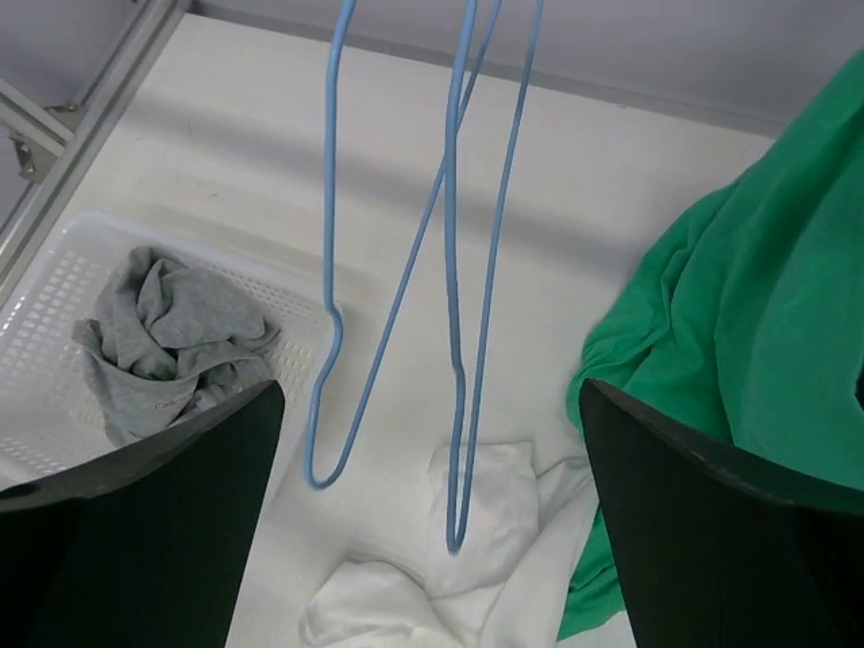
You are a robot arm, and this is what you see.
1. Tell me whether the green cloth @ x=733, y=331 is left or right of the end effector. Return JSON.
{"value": "right"}
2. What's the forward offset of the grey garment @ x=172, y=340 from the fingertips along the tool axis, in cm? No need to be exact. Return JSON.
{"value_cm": 22}
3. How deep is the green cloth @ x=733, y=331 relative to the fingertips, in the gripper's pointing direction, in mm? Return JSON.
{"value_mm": 168}
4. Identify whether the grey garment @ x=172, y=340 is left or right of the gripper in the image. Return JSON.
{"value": "left"}
